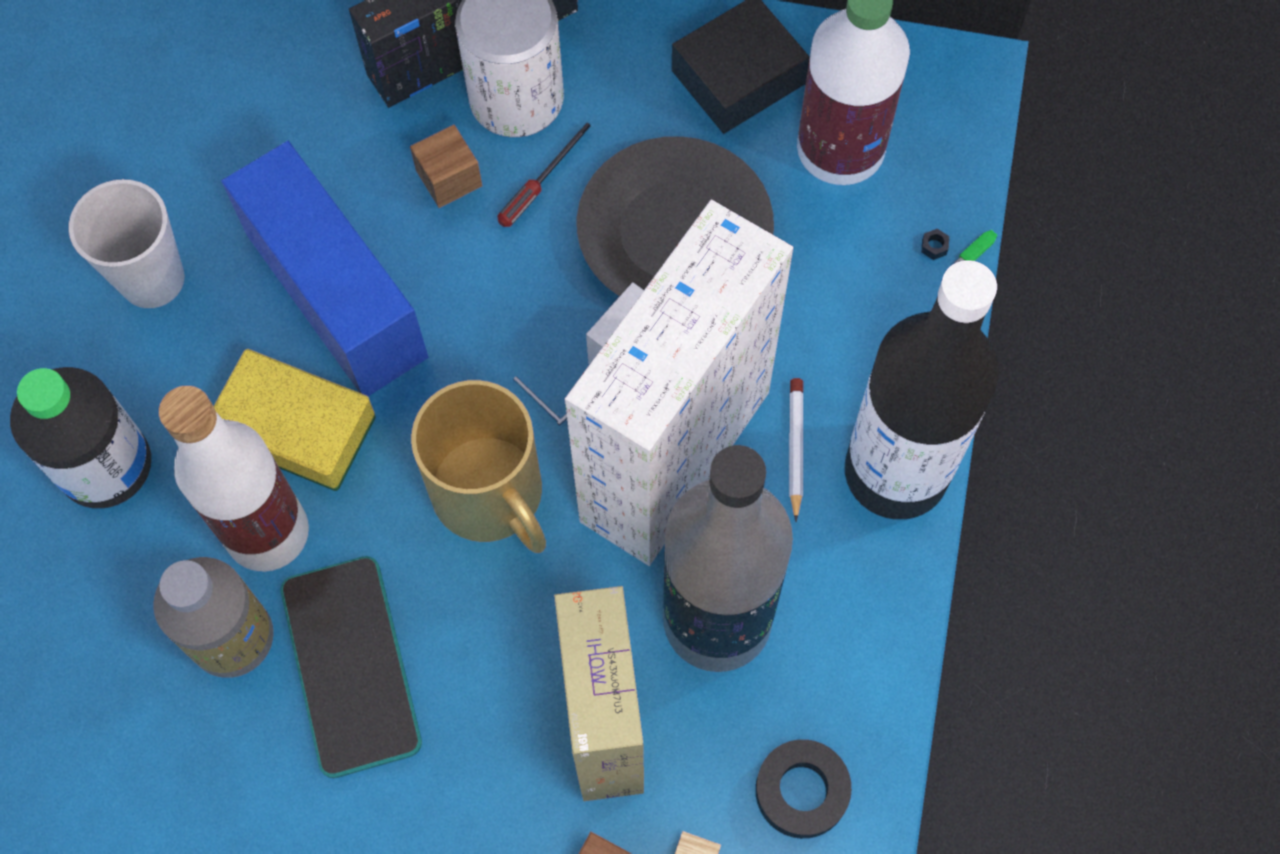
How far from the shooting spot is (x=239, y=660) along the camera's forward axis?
1156mm

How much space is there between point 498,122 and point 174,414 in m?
0.418

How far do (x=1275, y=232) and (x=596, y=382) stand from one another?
51.97 inches

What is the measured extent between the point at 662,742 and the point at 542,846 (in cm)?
10.6

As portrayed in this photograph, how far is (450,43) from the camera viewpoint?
52.04 inches

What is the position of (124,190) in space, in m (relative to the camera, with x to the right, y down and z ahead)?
(-0.369, -0.169, 1.232)

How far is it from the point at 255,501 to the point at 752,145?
488mm

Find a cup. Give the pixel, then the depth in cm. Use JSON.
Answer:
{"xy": [126, 234], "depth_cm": 127.5}

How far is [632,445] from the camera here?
100.7 cm

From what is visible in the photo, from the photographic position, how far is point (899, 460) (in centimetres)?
112.0

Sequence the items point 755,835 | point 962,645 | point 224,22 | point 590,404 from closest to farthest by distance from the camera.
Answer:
point 590,404 < point 755,835 < point 224,22 < point 962,645

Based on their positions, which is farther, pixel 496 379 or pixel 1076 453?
pixel 1076 453

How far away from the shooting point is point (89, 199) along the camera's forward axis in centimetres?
122.4

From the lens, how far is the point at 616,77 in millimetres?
1359

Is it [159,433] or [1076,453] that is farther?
[1076,453]

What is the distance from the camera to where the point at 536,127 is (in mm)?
1330

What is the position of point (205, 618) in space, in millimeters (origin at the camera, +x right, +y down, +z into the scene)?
(-275, 121, 1090)

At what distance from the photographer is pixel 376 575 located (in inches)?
47.35

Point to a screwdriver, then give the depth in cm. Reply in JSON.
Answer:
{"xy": [533, 186], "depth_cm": 130.9}
